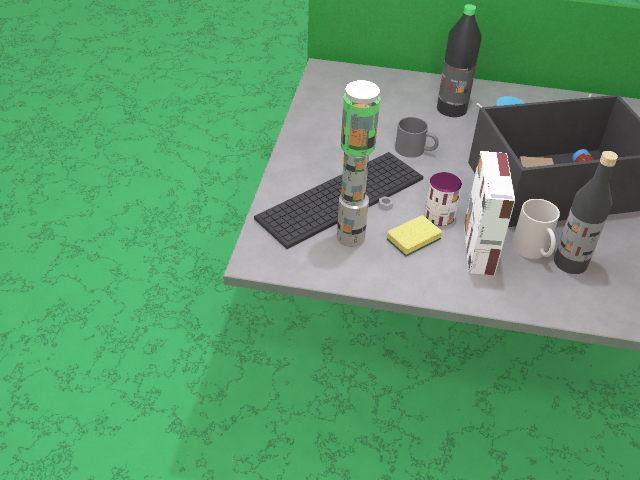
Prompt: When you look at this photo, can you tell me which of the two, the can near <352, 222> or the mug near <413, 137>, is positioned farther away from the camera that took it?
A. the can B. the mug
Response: B

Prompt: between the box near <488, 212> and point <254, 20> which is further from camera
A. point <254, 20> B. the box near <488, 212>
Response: A

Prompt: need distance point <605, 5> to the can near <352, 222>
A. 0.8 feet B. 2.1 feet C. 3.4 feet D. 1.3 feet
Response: C

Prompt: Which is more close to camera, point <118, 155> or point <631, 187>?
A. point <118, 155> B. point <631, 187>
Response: B

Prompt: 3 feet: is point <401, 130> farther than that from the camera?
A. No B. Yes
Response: B

